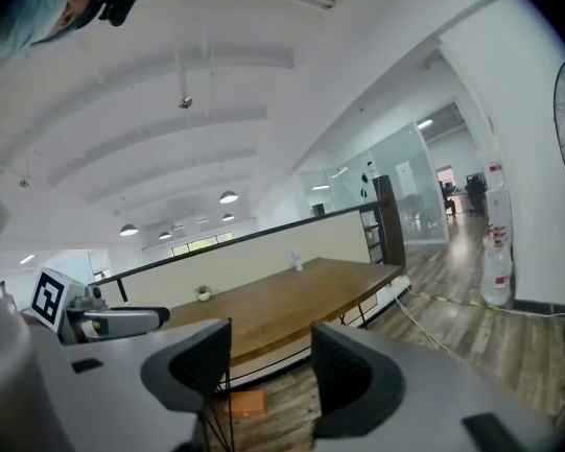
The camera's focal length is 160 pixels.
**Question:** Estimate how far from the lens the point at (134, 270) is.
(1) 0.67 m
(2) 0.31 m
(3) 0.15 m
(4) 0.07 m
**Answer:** (1)

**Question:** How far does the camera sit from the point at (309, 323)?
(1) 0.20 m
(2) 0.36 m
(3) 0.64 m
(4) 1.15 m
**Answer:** (2)

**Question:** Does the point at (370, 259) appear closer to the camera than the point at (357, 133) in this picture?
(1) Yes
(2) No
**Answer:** (1)

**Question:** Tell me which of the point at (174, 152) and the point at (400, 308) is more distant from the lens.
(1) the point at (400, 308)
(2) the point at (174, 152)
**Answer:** (2)

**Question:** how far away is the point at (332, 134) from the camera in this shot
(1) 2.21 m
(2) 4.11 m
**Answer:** (1)

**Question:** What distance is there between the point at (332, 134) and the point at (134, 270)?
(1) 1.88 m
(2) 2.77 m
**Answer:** (2)

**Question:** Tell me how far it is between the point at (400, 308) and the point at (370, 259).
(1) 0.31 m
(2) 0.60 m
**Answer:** (2)

